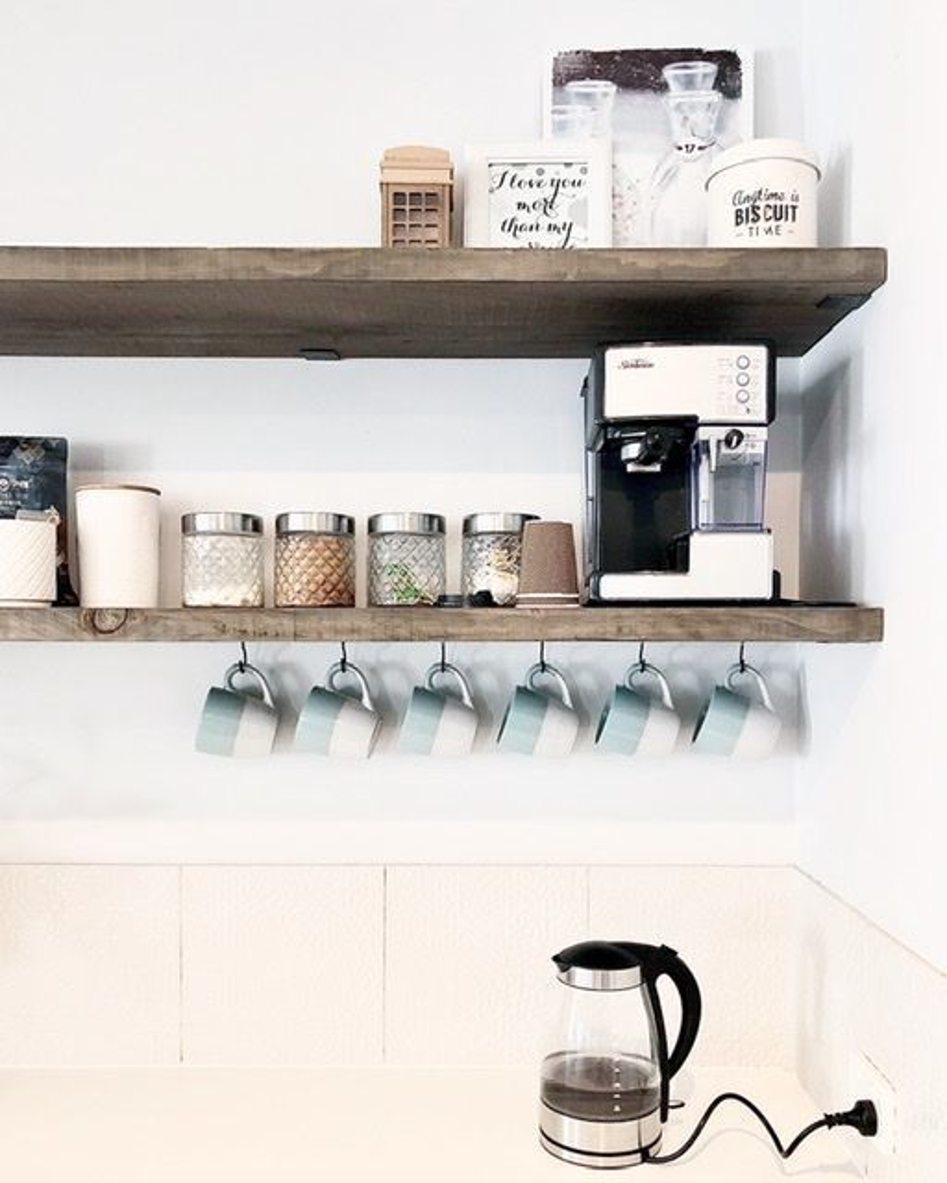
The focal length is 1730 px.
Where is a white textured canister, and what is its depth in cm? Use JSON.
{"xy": [119, 546], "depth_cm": 206.9}
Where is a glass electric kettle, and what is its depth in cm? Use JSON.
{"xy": [614, 1052], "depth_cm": 206.0}
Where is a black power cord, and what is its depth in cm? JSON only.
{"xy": [829, 1121], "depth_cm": 195.8}
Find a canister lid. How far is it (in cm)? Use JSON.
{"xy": [764, 154], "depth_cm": 196.7}
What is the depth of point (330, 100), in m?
2.253
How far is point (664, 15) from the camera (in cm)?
224.5
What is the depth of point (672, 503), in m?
2.075
